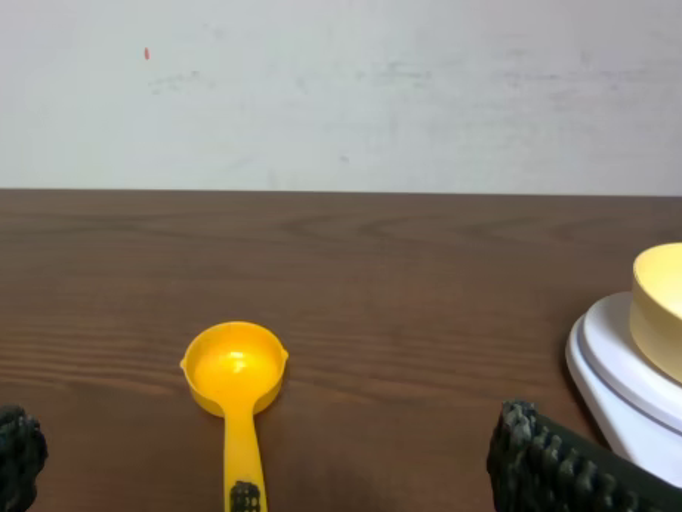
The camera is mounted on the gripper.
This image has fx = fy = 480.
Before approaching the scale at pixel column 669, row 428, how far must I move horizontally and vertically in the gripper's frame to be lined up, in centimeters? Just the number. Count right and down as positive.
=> (21.9, 12.2)
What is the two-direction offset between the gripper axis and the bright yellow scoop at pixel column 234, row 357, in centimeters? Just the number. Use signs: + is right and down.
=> (-2.5, 13.0)
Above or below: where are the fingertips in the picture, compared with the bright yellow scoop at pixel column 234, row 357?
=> below
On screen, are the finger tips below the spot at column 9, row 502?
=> no
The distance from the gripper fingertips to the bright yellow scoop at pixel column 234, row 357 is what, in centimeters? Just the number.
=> 23.9
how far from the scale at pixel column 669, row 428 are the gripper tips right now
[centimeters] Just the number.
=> 28.0
